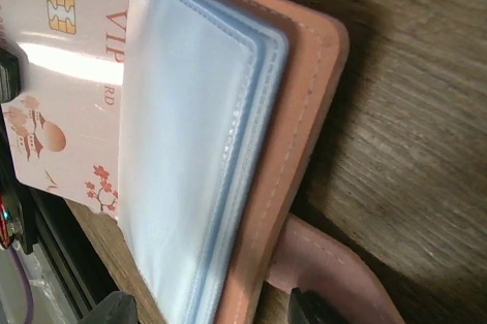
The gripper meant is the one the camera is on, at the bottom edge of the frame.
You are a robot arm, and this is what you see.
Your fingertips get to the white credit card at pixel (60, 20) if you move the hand 5 centimetres left, 6 centimetres up and 5 centimetres forward.
